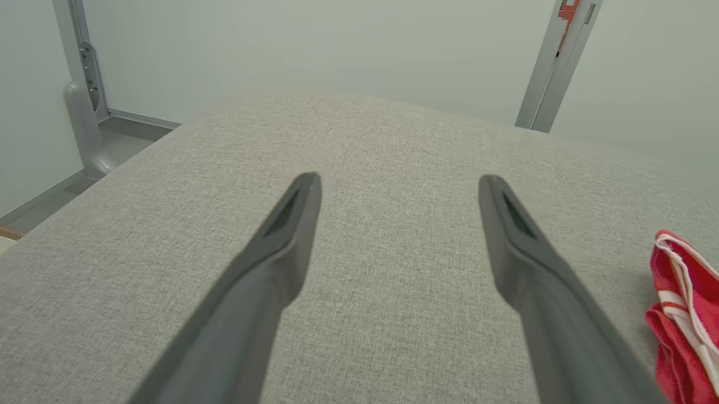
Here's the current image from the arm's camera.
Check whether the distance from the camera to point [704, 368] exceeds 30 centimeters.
no
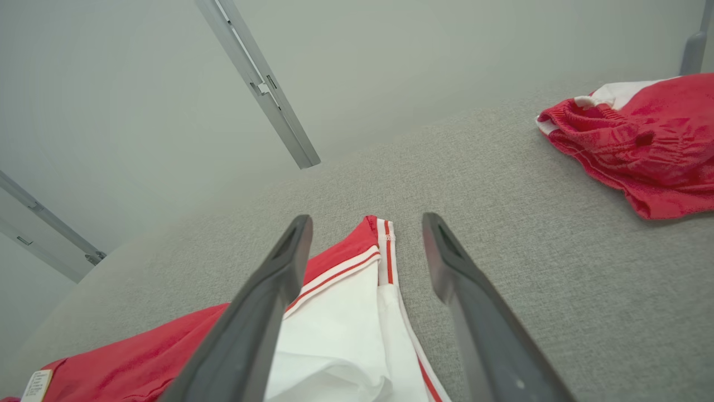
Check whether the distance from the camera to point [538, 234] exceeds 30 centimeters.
no
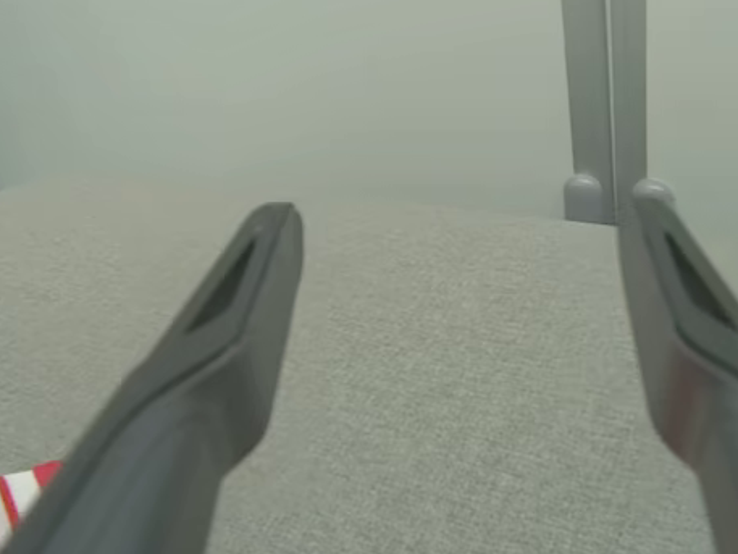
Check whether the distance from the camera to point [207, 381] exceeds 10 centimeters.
no
